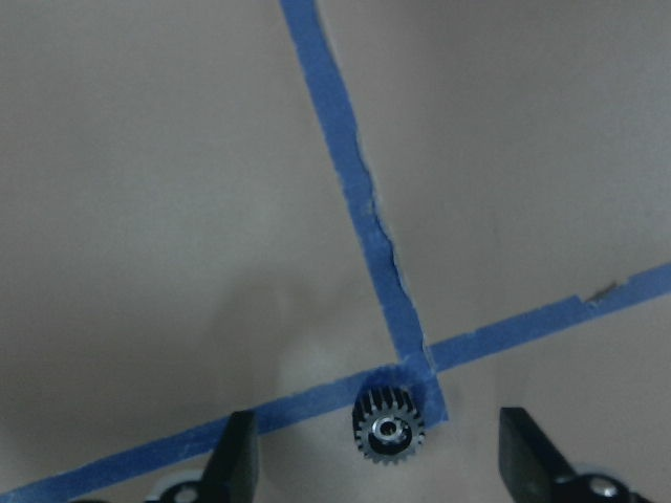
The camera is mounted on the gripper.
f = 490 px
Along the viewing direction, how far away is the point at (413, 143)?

13.9 cm.

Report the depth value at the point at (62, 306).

14.4 cm.

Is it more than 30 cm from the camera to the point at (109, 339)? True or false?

False.

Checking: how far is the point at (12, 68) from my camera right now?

12.9 cm.

